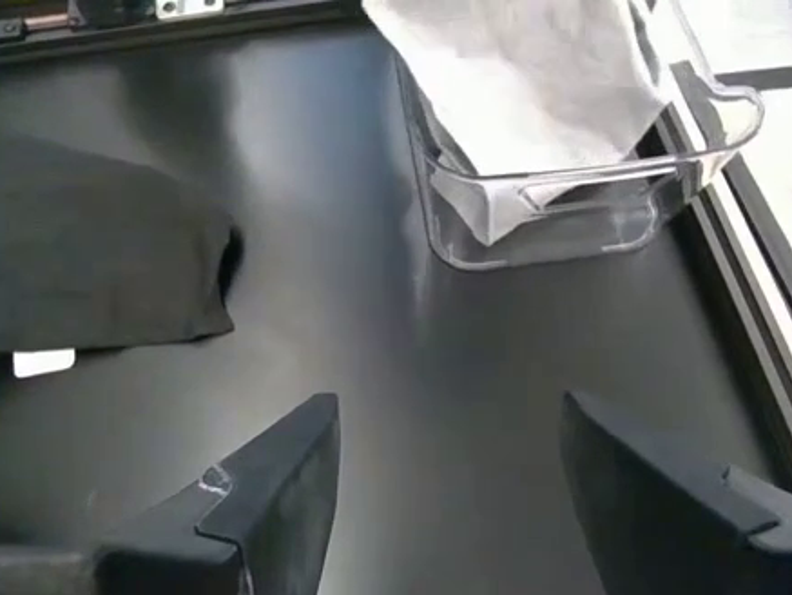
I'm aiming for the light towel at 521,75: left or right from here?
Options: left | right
right
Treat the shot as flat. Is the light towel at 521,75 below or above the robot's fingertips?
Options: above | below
above
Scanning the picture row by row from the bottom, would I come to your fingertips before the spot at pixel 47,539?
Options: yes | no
no
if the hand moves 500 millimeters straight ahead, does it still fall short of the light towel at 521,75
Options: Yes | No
No
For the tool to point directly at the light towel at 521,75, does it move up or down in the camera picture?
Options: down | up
up
